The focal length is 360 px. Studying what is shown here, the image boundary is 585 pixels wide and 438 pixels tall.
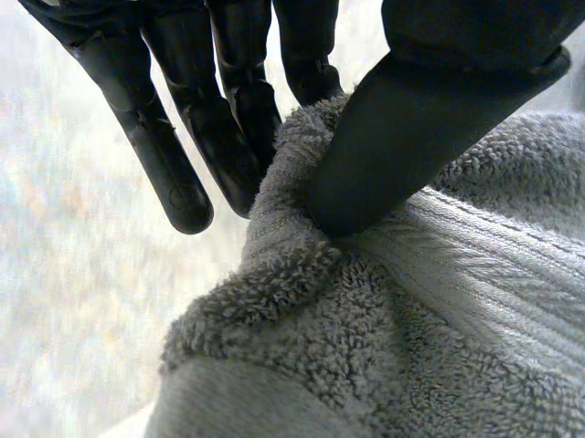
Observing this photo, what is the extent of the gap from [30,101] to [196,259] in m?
0.388

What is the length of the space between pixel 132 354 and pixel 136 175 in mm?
335

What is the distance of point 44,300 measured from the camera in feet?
2.012

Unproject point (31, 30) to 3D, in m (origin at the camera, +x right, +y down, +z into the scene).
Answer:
(-0.437, -0.320, 0.594)

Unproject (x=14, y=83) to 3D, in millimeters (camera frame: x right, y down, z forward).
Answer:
(-461, -229, 588)

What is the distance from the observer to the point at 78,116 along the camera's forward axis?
2.041 feet

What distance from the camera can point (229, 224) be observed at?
730 millimetres

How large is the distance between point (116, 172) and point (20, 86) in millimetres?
199

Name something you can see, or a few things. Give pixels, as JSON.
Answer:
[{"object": "towel", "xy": [366, 329]}]

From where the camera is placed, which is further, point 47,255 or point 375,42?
point 375,42

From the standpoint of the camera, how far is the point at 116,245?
65.2cm

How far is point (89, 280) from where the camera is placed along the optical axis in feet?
2.093

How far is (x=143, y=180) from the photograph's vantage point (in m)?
0.666

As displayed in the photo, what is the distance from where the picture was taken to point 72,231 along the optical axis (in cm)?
62.6

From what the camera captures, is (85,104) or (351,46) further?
(351,46)

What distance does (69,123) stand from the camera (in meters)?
0.618

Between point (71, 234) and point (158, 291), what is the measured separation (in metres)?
0.181
